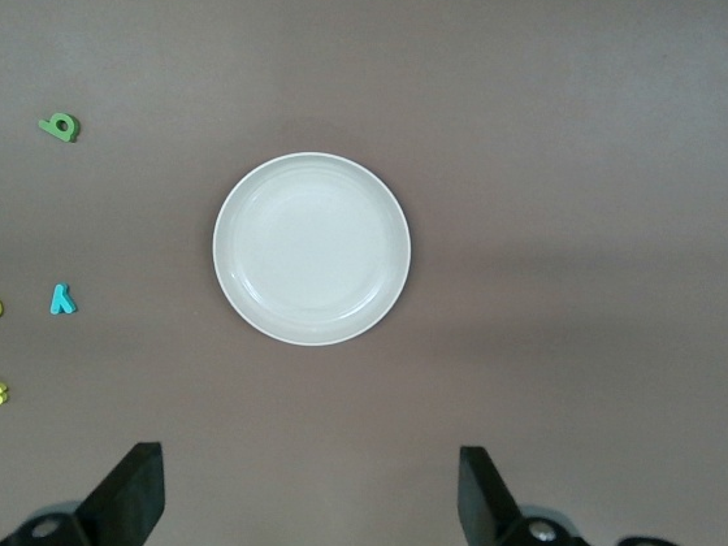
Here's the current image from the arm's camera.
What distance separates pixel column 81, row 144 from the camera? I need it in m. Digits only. 0.493
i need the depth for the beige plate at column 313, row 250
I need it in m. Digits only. 0.523
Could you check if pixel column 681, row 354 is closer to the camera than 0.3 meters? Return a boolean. false
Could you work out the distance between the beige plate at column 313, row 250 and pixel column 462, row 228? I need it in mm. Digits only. 157
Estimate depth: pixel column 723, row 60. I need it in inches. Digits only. 19.7
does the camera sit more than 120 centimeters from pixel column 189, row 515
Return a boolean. false
